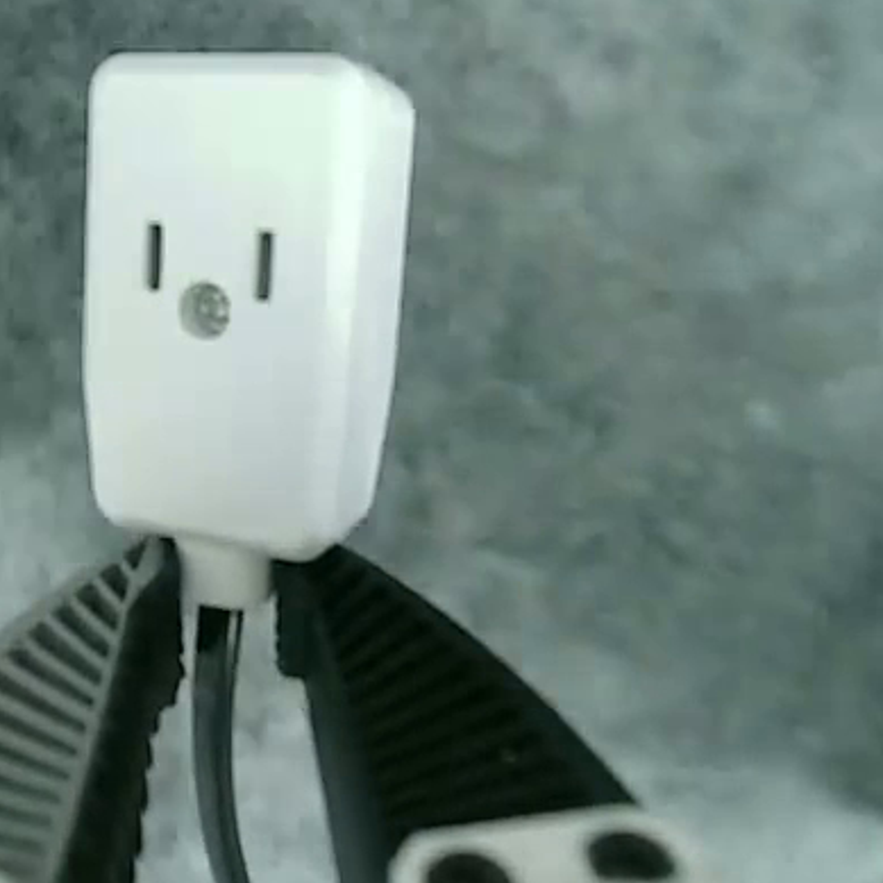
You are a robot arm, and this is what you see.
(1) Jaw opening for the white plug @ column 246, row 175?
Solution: My estimate is 3.5 centimeters.
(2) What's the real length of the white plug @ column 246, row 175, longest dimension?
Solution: I make the white plug @ column 246, row 175 about 6.2 centimeters.
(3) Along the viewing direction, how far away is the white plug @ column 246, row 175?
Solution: About 10.7 centimeters.
